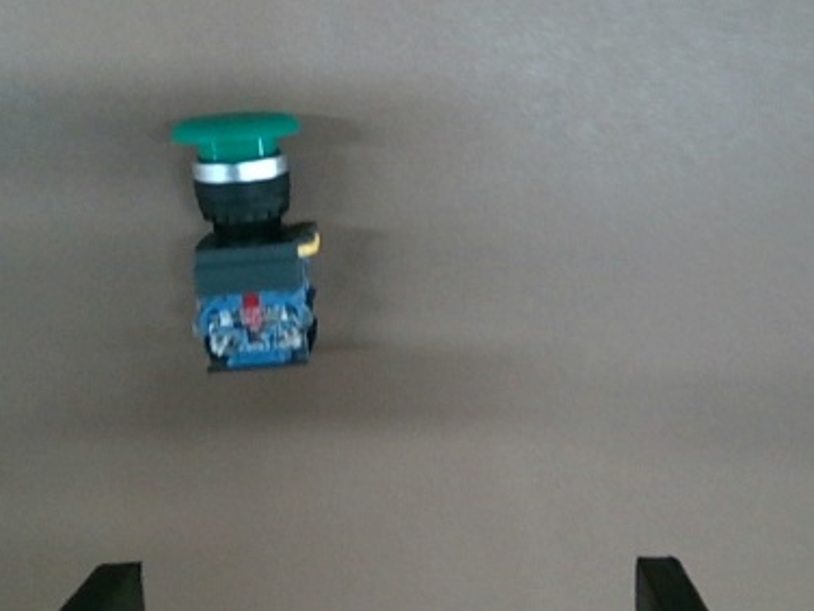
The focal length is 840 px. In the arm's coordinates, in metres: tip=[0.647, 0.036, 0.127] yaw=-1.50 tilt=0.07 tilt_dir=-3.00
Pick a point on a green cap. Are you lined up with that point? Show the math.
Green cap: pixel (227, 137)
Spot straight below the gripper: (408, 370)
Gap right in the picture ≈ -0.050 m
Gap up in the picture ≈ 0.084 m
Picture right, in the arm's axes = (cos(yaw), sin(yaw)) = (cos(-1.50), sin(-1.50)) = (0.071, -0.997)
Picture up, in the arm's axes = (-sin(yaw), cos(yaw)) = (0.997, 0.071)
Move = gap right × picture right + gap up × picture up = -0.050 × (0.071, -0.997) + 0.084 × (0.997, 0.071) = (0.080, 0.056) m
Target = tip + move = (0.647, 0.036) + (0.080, 0.056) = (0.727, 0.092) m
Distance to move = √(0.080² + 0.056²) = 0.098 m
Lined up (within 0.02 m)? 0.098 ≥ 0.02, so no
